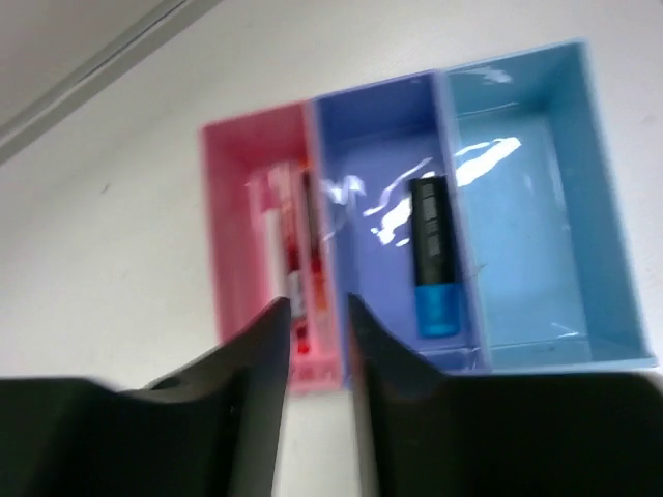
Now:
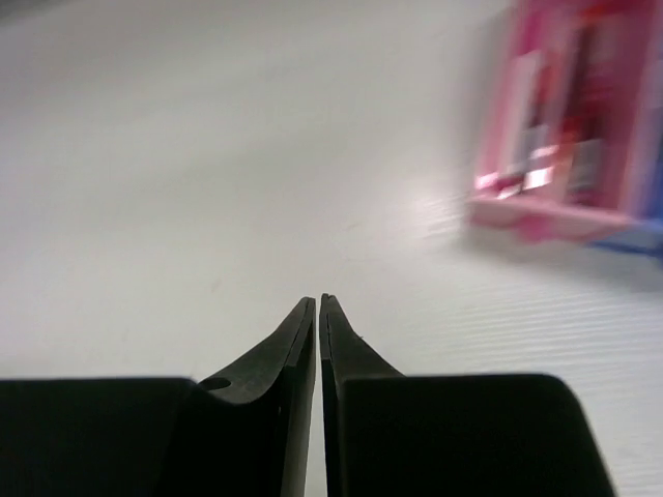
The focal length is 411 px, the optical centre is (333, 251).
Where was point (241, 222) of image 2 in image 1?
hidden
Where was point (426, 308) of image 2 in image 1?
hidden
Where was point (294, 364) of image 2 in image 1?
on the gripper
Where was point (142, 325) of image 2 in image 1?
out of view
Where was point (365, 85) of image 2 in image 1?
[160, 261]
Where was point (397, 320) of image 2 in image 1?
hidden
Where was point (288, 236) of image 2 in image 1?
hidden
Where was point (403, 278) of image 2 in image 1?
hidden
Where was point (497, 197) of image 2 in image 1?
hidden
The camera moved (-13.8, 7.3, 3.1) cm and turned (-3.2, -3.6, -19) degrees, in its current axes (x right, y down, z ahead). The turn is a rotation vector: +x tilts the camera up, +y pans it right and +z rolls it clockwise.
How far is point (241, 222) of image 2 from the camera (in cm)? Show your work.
In image 1: hidden, so can't triangulate
Depth ≈ 32.4 cm
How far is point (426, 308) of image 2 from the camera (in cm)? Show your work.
In image 1: hidden, so can't triangulate
Depth ≈ 28.1 cm
